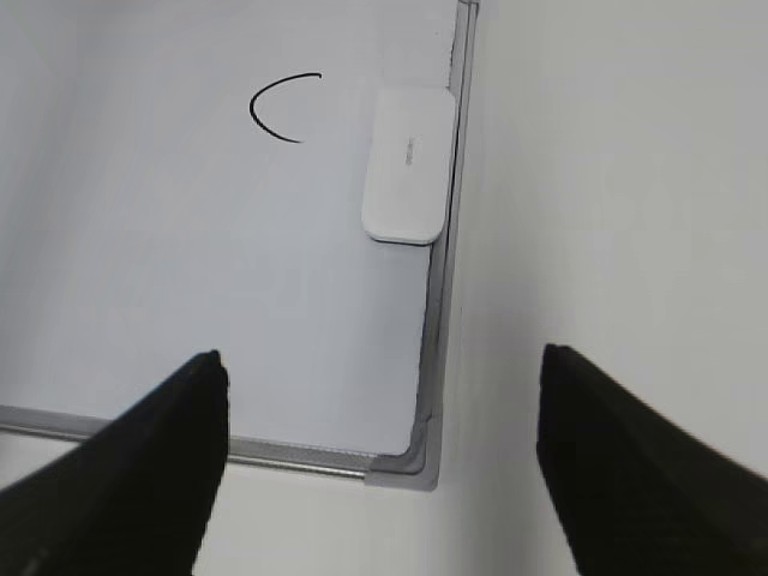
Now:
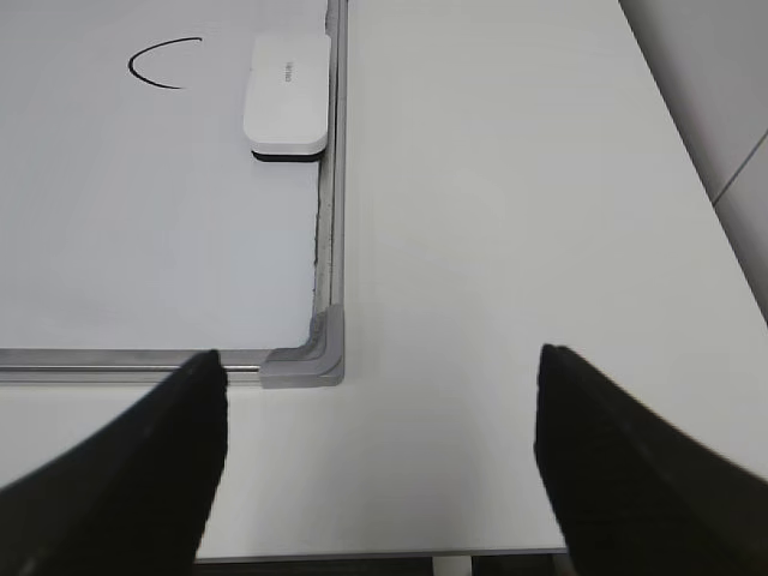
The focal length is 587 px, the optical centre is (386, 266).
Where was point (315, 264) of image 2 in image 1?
[419, 367]
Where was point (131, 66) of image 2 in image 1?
[252, 109]
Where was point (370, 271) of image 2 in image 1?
[468, 371]
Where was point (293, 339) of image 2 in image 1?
[394, 444]
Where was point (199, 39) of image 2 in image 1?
[319, 75]
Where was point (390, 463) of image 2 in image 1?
[471, 573]
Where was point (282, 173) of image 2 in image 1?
[394, 256]
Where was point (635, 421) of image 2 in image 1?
on the gripper
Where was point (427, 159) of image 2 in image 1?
[537, 240]
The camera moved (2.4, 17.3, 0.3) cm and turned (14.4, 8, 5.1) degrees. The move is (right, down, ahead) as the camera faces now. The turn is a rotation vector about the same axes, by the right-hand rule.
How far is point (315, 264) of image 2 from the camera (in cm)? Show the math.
Same point in image 1: (419, 367)
Lens distortion: small
With the camera's turn undone = (419, 367) rotated by (-14.4, -8, -5.1) degrees = (352, 530)
Parallax in y = 530 - 264 = 266 px
Pixels from centre = 530 - 266 = 264 px
Depth = (focal length × move down - pixels from centre × move ahead) / parallax = (587 × 17.3 - 264 × 0.3) / 266 = (10155.1 - 79.2) / 266 = 10075.9 / 266 = 37.9 cm
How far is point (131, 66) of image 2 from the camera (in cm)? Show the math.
Same point in image 1: (252, 109)
Lens distortion: small
With the camera's turn undone = (252, 109) rotated by (-14.4, -8, -5.1) degrees = (161, 273)
Parallax in y = 273 - 66 = 207 px
Pixels from centre = 273 - 266 = 7 px
Depth = (focal length × move down - pixels from centre × move ahead) / parallax = (587 × 17.3 - 7 × 0.3) / 207 = (10155.1 - 2.1) / 207 = 10153 / 207 = 49.0 cm
